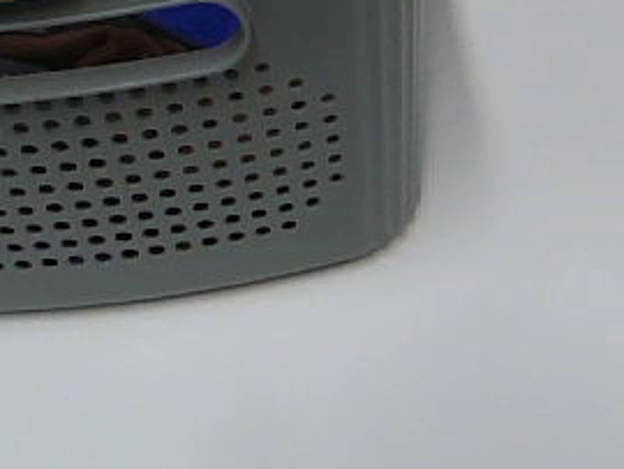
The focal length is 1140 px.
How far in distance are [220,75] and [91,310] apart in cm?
13.9

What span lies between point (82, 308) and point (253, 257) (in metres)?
0.076

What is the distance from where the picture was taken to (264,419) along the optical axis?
1.394 ft

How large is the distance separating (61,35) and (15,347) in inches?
5.53

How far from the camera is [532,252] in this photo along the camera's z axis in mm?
464

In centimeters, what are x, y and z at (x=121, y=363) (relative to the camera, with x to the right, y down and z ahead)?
(-7.5, 5.1, 44.8)

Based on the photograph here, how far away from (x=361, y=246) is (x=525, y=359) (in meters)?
0.080

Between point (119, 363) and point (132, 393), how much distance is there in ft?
0.053

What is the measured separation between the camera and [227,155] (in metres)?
0.404

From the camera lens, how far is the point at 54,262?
0.437m

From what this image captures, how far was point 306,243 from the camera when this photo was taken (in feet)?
1.475

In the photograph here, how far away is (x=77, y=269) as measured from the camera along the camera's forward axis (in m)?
0.440

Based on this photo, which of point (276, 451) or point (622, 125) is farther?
point (622, 125)

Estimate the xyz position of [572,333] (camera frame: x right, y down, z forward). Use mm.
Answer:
(100, 38, 436)

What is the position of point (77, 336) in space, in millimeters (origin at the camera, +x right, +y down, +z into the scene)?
(-94, 41, 458)

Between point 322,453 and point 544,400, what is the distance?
8.4 cm

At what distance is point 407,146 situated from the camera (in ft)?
1.446

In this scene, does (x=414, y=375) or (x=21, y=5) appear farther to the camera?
(x=414, y=375)

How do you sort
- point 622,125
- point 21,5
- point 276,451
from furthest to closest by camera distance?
point 622,125, point 276,451, point 21,5

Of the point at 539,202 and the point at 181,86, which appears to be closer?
the point at 181,86

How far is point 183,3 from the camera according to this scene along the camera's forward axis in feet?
1.126

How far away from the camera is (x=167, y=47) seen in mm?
385

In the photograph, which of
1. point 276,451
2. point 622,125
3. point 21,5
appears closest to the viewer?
point 21,5
